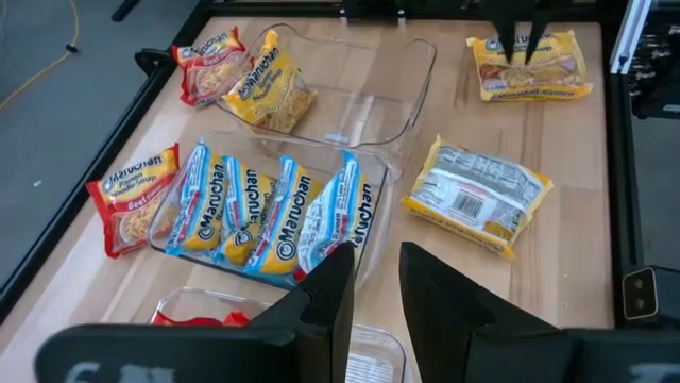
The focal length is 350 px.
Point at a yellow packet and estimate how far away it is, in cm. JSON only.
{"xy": [499, 77], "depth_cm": 46.4}
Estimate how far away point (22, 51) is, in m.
2.570
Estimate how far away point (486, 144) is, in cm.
45.5
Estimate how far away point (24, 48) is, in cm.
259.2
